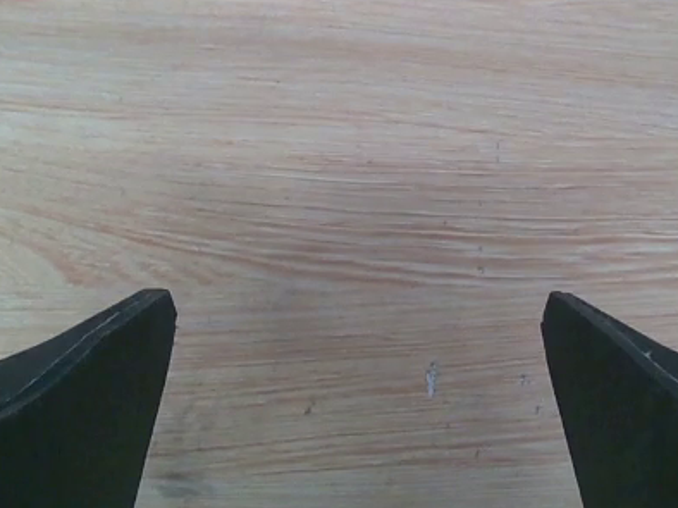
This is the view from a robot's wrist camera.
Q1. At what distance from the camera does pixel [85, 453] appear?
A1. Pixel [85, 453] sits about 10.7 centimetres away.

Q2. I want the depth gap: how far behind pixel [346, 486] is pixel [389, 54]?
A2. It's 6.3 centimetres farther away.

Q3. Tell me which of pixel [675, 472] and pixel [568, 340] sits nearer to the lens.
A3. Looks like pixel [675, 472].

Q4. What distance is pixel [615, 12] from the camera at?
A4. Around 26.8 centimetres.

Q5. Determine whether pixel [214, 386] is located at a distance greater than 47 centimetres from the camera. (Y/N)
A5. N

